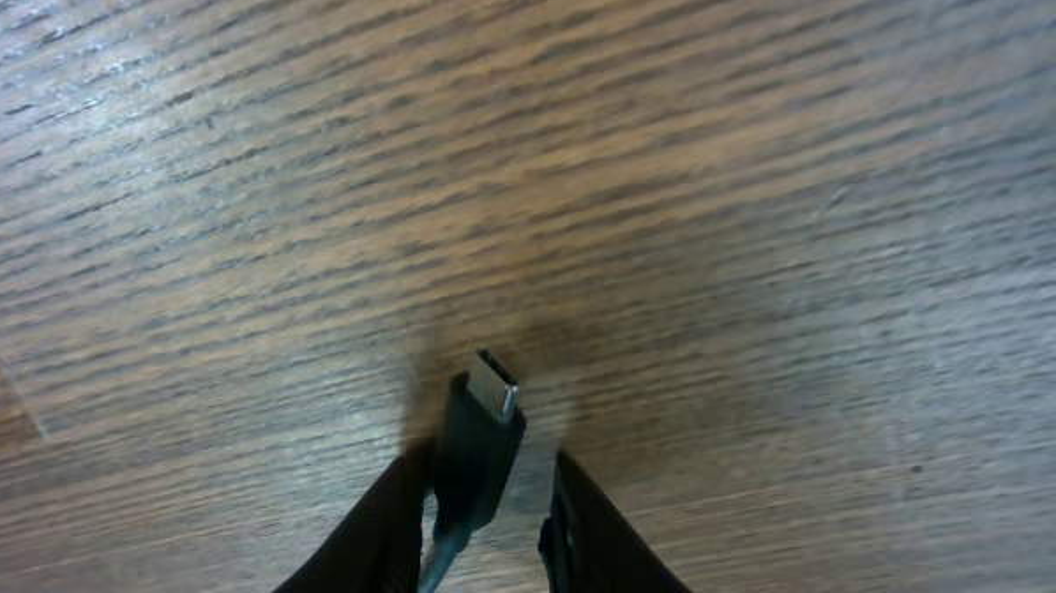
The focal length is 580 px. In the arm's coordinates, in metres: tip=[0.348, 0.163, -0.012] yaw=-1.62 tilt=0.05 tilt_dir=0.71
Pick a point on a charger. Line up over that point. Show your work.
Charger: at (481, 438)
Spot straight below the gripper: (484, 483)
Error right in the picture ~ -0.001 m
Error up in the picture ~ 0.013 m
Picture right, in the arm's axes = (cos(yaw), sin(yaw)) = (cos(-1.62), sin(-1.62)) = (-0.049, -0.999)
Picture up, in the arm's axes = (-sin(yaw), cos(yaw)) = (0.999, -0.049)
Move = error right * picture right + error up * picture up = -0.001 * (-0.049, -0.999) + 0.013 * (0.999, -0.049) = (0.013, 0.000) m
Goal = tip + move = (0.348, 0.163) + (0.013, 0.000) = (0.361, 0.163) m
Length of the move = sqrt(0.013**2 + 0.000**2) = 0.013 m
Already lined up (within 0.02 m)? 0.013 < 0.02, so yes
